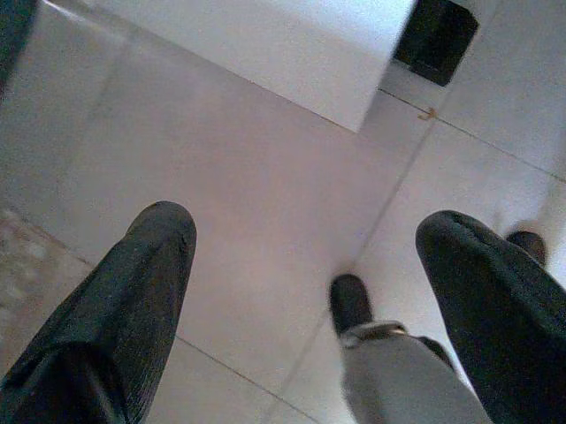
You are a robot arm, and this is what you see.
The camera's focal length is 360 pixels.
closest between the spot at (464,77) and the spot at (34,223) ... the spot at (464,77)
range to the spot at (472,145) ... 60.4 cm
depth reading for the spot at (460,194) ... 60.7 cm
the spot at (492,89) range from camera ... 59.8 cm
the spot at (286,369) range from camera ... 64.4 cm
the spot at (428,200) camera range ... 61.3 cm
